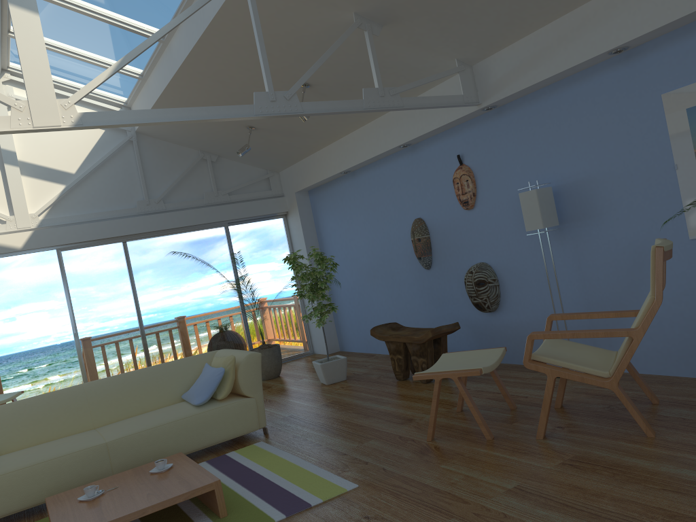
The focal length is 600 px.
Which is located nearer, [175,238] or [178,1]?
[178,1]

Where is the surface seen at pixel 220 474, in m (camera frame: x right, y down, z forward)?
(-0.82, 1.38, 3.89)

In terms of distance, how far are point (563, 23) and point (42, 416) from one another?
466cm

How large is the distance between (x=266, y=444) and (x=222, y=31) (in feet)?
10.6

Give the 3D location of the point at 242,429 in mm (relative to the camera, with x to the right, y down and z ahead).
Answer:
(-793, 1267, 4521)

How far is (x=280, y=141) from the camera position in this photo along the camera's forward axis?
23.3 feet

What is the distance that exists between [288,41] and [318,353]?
179 inches

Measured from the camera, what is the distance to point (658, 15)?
140 inches

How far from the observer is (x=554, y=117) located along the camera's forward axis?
179 inches

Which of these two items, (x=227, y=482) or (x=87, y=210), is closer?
(x=227, y=482)

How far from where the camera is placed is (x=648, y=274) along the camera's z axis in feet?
13.5

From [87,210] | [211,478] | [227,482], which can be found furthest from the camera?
[87,210]

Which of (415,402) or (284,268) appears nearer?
(415,402)

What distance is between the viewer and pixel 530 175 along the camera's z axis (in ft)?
15.9

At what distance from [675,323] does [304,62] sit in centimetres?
352

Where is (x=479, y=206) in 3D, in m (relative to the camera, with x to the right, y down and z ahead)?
(1.18, -0.49, 5.39)

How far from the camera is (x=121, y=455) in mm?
4082

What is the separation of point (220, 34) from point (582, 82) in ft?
9.28

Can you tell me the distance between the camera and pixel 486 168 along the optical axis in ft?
17.2

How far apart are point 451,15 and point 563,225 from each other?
177cm

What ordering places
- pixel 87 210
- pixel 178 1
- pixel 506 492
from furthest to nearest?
pixel 87 210 → pixel 178 1 → pixel 506 492

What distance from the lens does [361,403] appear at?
5.07 meters

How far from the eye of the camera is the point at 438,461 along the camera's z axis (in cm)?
339
